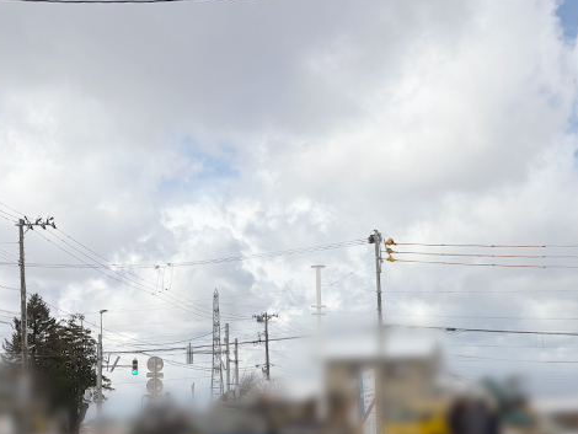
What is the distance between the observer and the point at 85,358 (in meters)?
4.54

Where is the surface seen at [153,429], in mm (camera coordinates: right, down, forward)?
(-624, 979, 3780)

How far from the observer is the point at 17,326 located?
648 centimetres

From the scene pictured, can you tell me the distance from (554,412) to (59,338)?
3.42m

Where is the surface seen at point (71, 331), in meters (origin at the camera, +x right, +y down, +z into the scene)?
(-1.53, 0.81, 5.80)

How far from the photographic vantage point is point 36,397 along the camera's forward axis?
2276mm

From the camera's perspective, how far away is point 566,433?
8.69ft

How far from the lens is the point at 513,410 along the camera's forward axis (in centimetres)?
296

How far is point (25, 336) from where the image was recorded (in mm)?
6200

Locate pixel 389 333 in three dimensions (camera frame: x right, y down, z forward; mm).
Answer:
(380, 458, 3297)

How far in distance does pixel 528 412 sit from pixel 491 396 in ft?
0.67

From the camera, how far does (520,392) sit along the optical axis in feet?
9.61

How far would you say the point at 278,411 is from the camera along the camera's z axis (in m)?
3.90

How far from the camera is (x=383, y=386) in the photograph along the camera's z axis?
335 cm
